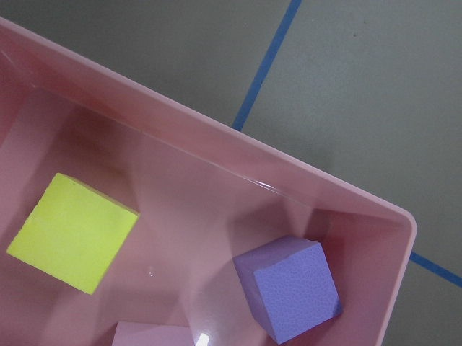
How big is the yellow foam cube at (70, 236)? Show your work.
Actual span ≈ 6.3 cm
Endpoints: (50, 274), (96, 190)
Span in pixels = √((96 - 50)² + (274 - 190)²) = 96 px
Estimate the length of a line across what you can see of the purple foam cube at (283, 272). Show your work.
Actual span ≈ 7.9 cm
Endpoints: (270, 242), (308, 329)
Span in pixels = √((308 - 270)² + (329 - 242)²) = 95 px
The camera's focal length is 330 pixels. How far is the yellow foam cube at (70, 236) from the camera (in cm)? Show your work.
Distance = focal length · actual span / span in pixels = 330 · 6.3 / 96 = 21.7 cm
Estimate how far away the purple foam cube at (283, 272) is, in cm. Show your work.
Distance = focal length · actual span / span in pixels = 330 · 7.9 / 95 = 27.4 cm
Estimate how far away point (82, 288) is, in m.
0.228
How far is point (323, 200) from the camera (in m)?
0.290
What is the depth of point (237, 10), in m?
0.332
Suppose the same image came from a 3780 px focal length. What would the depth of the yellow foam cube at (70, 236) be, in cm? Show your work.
Distance = focal length · actual span / span in pixels = 3780 · 6.3 / 96 = 248.1 cm
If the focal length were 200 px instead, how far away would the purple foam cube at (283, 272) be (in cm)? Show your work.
Distance = focal length · actual span / span in pixels = 200 · 7.9 / 95 = 16.6 cm
